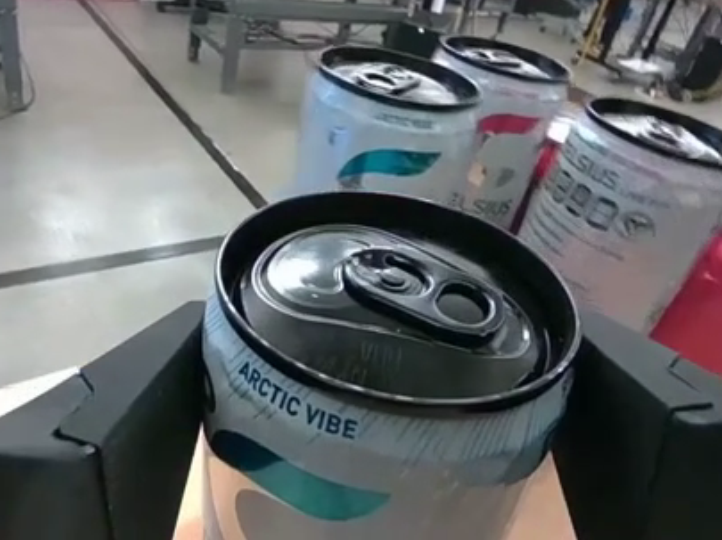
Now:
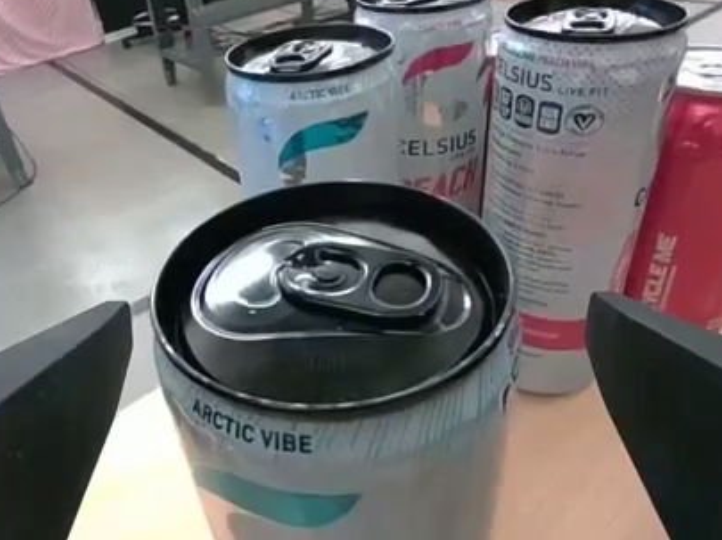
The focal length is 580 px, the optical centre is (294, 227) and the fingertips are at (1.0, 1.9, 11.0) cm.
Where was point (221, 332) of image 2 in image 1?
[279, 306]
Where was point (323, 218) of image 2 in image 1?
[392, 230]
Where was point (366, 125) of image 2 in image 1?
[434, 166]
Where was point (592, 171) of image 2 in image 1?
[623, 276]
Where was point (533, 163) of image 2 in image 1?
[568, 250]
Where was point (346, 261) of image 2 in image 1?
[412, 271]
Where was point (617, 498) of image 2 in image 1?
out of view
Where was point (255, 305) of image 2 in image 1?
[317, 289]
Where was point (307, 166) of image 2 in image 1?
[362, 186]
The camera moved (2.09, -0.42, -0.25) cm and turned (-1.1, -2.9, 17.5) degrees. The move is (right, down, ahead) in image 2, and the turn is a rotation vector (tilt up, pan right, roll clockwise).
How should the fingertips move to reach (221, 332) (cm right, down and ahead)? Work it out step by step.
In image 1: (279, 306)
Lens distortion: small
Without the rotation = (279, 306) rotated by (1.1, 2.9, -17.5) degrees = (331, 291)
Disparity in x = 331 - 221 = 110 px
Pixels from centre = 331 - 294 = 37 px
Depth = (focal length * move right - pixels from centre * move ahead) / disparity = (580 * 2.09 - 37 * (-0.25)) / 110 = (1212.2 - (-9.25)) / 110 = 1221.45 / 110 = 11.1 cm
Right of the camera = (x - centre x) * depth / focal length = (221 - 294) * 11.1 / 580 = -1.4 cm
Down from the camera = (y - centre y) * depth / focal length = (332 - 227) * 11.1 / 580 = 2.0 cm
From the fingertips = (right, down, depth) - fingertips = (-1.4, 2.0, 11.1) - (1.0, 1.9, 11.0) = (-2.4, 0.1, 0.1) cm
Between the fingers? maybe
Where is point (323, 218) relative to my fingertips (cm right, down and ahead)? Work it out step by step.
In image 1: (392, 230)
Lens distortion: small
Without the rotation = (392, 230) rotated by (1.1, 2.9, -17.5) degrees = (417, 185)
Disparity in x = 417 - 323 = 94 px
Pixels from centre = 417 - 294 = 123 px
Depth = (focal length * move right - pixels from centre * move ahead) / disparity = (580 * 2.09 - 123 * (-0.25)) / 94 = (1212.2 - (-30.75)) / 94 = 1242.95 / 94 = 13.2 cm
Right of the camera = (x - centre x) * depth / focal length = (323 - 294) * 13.2 / 580 = 0.7 cm
Down from the camera = (y - centre y) * depth / focal length = (218 - 227) * 13.2 / 580 = -0.2 cm
From the fingertips = (right, down, depth) - fingertips = (0.7, -0.2, 13.2) - (1.0, 1.9, 11.0) = (-0.3, -2.1, 2.2) cm
Between the fingers? no
